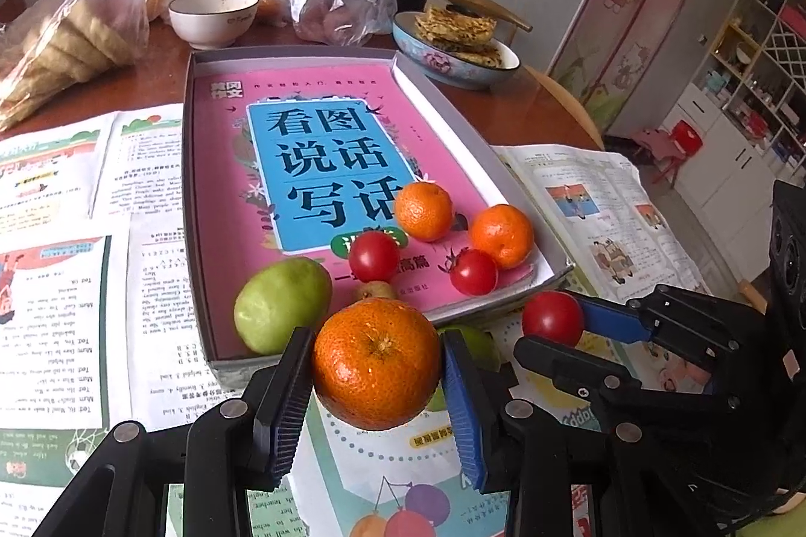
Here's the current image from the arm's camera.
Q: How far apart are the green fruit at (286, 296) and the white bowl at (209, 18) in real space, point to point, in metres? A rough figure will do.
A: Just about 0.35 metres.
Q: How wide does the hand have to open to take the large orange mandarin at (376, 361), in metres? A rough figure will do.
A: Best guess: 0.04 metres.
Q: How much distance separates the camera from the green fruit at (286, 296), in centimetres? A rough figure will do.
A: Somewhere near 15 centimetres.
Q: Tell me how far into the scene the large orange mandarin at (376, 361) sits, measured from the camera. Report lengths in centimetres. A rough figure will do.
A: 10 centimetres from the camera.
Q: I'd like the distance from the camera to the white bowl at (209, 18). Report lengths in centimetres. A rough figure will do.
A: The camera is 32 centimetres from the white bowl at (209, 18).
